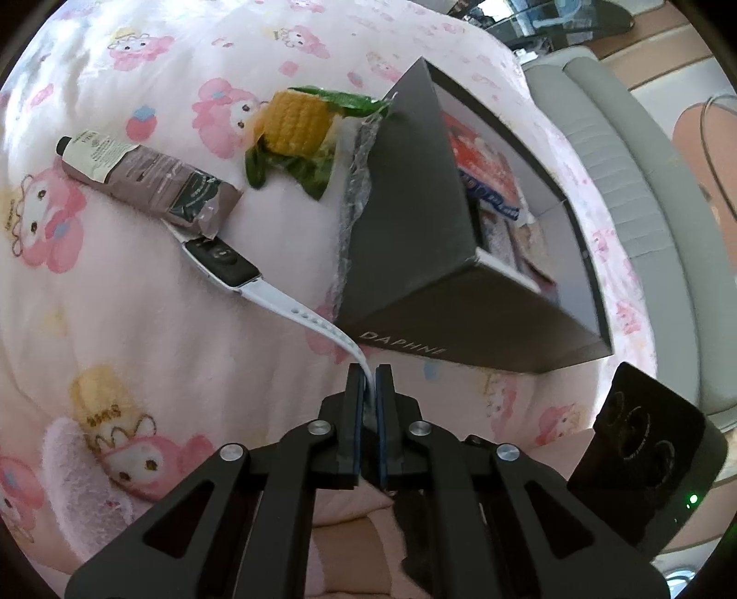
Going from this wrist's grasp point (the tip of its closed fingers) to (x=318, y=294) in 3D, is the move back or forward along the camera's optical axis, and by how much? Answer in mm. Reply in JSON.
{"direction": "forward", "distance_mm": 41}

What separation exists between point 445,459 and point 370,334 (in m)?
0.112

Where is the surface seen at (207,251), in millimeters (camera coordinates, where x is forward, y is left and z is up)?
(123, 78, 24)

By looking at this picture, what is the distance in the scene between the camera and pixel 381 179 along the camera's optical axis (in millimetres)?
176

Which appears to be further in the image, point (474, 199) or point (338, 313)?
point (474, 199)

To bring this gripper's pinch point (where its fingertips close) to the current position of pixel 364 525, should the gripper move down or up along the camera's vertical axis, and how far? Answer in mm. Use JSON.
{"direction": "down", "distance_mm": 125}

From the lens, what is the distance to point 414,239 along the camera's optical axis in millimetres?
128

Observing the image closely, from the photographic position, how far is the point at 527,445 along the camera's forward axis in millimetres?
271

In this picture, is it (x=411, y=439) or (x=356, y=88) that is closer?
(x=411, y=439)

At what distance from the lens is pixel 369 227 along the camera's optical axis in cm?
17.0

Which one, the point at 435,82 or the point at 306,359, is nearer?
the point at 306,359

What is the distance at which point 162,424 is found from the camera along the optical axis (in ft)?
0.327

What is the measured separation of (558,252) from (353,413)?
0.379m

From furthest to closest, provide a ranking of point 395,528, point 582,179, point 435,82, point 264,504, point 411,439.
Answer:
1. point 582,179
2. point 435,82
3. point 395,528
4. point 411,439
5. point 264,504

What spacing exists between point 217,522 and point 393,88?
0.311m

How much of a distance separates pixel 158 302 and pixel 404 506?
14.0 centimetres

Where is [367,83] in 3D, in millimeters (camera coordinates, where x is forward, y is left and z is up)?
(277, -2, 269)

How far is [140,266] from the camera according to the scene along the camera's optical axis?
0.110 metres

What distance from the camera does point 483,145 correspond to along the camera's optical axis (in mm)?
251

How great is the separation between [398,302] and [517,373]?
0.243m

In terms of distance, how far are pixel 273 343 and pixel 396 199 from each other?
4.12 inches

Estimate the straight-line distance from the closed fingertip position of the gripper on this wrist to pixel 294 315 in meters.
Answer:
0.043

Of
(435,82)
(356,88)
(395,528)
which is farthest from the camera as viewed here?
(356,88)

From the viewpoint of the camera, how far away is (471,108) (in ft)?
0.756

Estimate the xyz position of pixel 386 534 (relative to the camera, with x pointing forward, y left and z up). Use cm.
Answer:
(14.8, -1.4, -16.4)

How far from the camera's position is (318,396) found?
158mm

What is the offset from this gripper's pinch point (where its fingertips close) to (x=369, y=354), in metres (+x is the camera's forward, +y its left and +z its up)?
(0.061, -0.002, -0.002)
